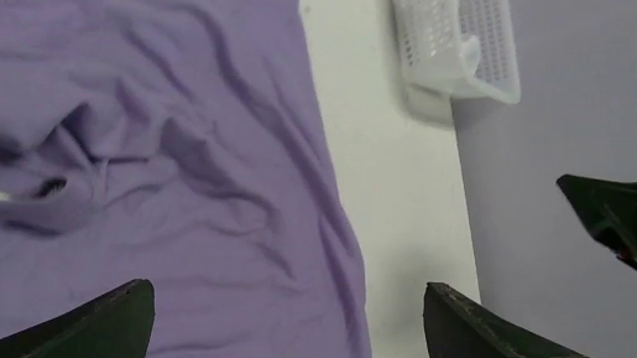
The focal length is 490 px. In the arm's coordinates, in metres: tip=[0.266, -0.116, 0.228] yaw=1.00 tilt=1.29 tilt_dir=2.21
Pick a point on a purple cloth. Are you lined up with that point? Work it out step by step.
Purple cloth: at (124, 87)
Spot straight below the gripper: (12, 318)
Gap right in the image ≈ 0.041 m
Gap up in the image ≈ 0.160 m
Image right, in the arm's axes = (cos(yaw), sin(yaw)) = (cos(1.00), sin(1.00)) = (0.540, 0.841)
Image up, in the arm's axes = (-sin(yaw), cos(yaw)) = (-0.841, 0.540)
Move = gap right × image right + gap up × image up = 0.041 × (0.540, 0.841) + 0.160 × (-0.841, 0.540) = (-0.112, 0.121) m
New position = tip + move = (0.266, -0.116) + (-0.112, 0.121) = (0.154, 0.005) m
Distance to move = √((-0.112)² + 0.121²) = 0.165 m
Lined up (within 0.02 m)? 0.165 ≥ 0.02, so no
